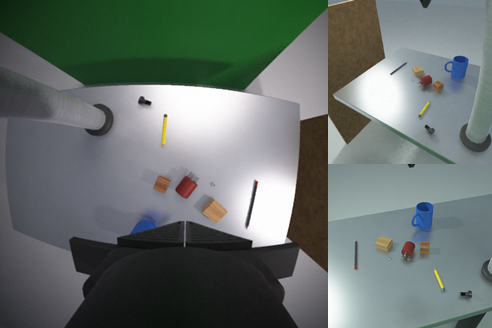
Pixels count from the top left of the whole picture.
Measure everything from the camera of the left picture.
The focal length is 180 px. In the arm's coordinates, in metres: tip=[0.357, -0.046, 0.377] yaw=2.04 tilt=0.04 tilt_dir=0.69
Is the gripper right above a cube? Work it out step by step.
Cube: at (162, 184)
Where the gripper would land: (185, 174)
Gap right in the picture ~ -0.056 m
Gap up in the picture ~ -0.022 m
Picture right, in the arm's axes = (cos(yaw), sin(yaw)) = (cos(2.04), sin(2.04)) = (-0.452, 0.892)
Picture up, in the arm's axes = (-sin(yaw), cos(yaw)) = (-0.892, -0.452)
Move = gap right * picture right + gap up * picture up = -0.056 * (-0.452, 0.892) + (-0.022) * (-0.892, -0.452) = (0.045, -0.040) m
New position = tip + move = (0.357, -0.046) + (0.045, -0.040) = (0.402, -0.086) m
Length of the move = sqrt(0.045**2 + (-0.040)**2) = 0.060 m
Lined up (within 0.02 m)? 0.060 >= 0.02, so no
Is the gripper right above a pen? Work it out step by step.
Pen: at (164, 130)
Where the gripper would land: (185, 174)
Gap right in the picture ~ -0.056 m
Gap up in the picture ~ 0.111 m
Picture right, in the arm's axes = (cos(yaw), sin(yaw)) = (cos(2.04), sin(2.04)) = (-0.452, 0.892)
Picture up, in the arm's axes = (-sin(yaw), cos(yaw)) = (-0.892, -0.452)
Move = gap right * picture right + gap up * picture up = -0.056 * (-0.452, 0.892) + 0.111 * (-0.892, -0.452) = (-0.074, -0.100) m
New position = tip + move = (0.357, -0.046) + (-0.074, -0.100) = (0.283, -0.146) m
Length of the move = sqrt((-0.074)**2 + (-0.100)**2) = 0.124 m
Lined up (within 0.02 m)? 0.124 >= 0.02, so no
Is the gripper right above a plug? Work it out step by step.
Plug: at (187, 186)
Where the gripper would land: (185, 174)
Gap right in the picture ~ 0.005 m
Gap up in the picture ~ -0.024 m
Picture right, in the arm's axes = (cos(yaw), sin(yaw)) = (cos(2.04), sin(2.04)) = (-0.452, 0.892)
Picture up, in the arm's axes = (-sin(yaw), cos(yaw)) = (-0.892, -0.452)
Move = gap right * picture right + gap up * picture up = 0.005 * (-0.452, 0.892) + (-0.024) * (-0.892, -0.452) = (0.019, 0.015) m
New position = tip + move = (0.357, -0.046) + (0.019, 0.015) = (0.376, -0.031) m
Length of the move = sqrt(0.019**2 + 0.015**2) = 0.024 m
Lined up (within 0.02 m)? 0.024 >= 0.02, so no
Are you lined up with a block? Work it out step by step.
Block: at (214, 210)
Where the gripper would land: (185, 174)
Gap right in the picture ~ 0.078 m
Gap up in the picture ~ -0.092 m
Picture right, in the arm's axes = (cos(yaw), sin(yaw)) = (cos(2.04), sin(2.04)) = (-0.452, 0.892)
Picture up, in the arm's axes = (-sin(yaw), cos(yaw)) = (-0.892, -0.452)
Move = gap right * picture right + gap up * picture up = 0.078 * (-0.452, 0.892) + (-0.092) * (-0.892, -0.452) = (0.047, 0.111) m
New position = tip + move = (0.357, -0.046) + (0.047, 0.111) = (0.404, 0.065) m
Length of the move = sqrt(0.047**2 + 0.111**2) = 0.121 m
Lined up (within 0.02 m)? 0.121 >= 0.02, so no
